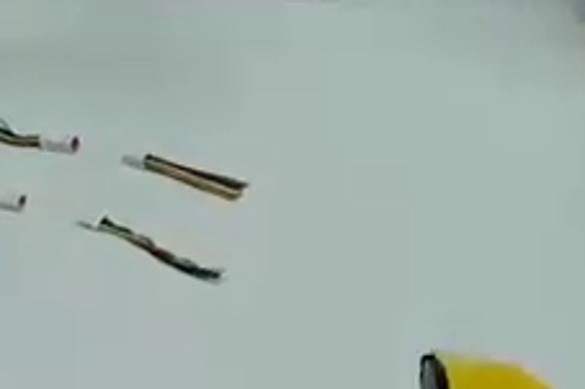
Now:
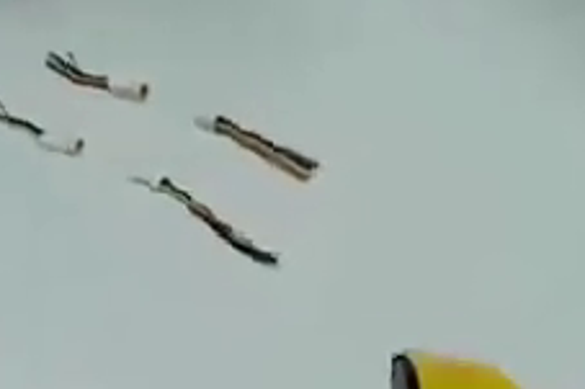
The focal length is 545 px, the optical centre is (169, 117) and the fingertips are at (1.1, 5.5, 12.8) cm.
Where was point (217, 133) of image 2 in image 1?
[147, 170]
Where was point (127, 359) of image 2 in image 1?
[90, 386]
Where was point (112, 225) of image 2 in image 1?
[59, 269]
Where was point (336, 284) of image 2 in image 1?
[278, 292]
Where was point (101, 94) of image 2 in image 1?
[35, 151]
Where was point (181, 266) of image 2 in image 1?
[128, 297]
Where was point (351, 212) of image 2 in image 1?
[284, 222]
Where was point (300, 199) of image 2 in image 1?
[233, 217]
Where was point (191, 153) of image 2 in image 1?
[126, 190]
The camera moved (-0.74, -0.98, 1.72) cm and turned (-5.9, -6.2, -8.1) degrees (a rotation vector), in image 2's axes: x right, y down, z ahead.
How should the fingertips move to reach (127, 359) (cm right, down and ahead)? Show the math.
In image 1: (90, 386)
Lens distortion: too large to triangulate
Depth by eye: about 21.1 cm
Right of the camera: about -1.8 cm
Down from the camera: about 10.1 cm
Offset = (right, down, depth) - fingertips = (-1.8, 10.1, 21.1) - (1.1, 5.5, 12.8) = (-2.9, 4.6, 8.3) cm
Between the fingers? no
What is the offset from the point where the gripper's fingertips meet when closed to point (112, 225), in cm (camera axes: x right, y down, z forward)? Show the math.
In image 1: (59, 269)
Lens distortion: too large to triangulate
Depth by eye: about 27.0 cm
Right of the camera: about -2.9 cm
Down from the camera: about 5.5 cm
Offset = (right, down, depth) - fingertips = (-2.9, 5.5, 27.0) - (1.1, 5.5, 12.8) = (-4.0, 0.0, 14.2) cm
Between the fingers? no
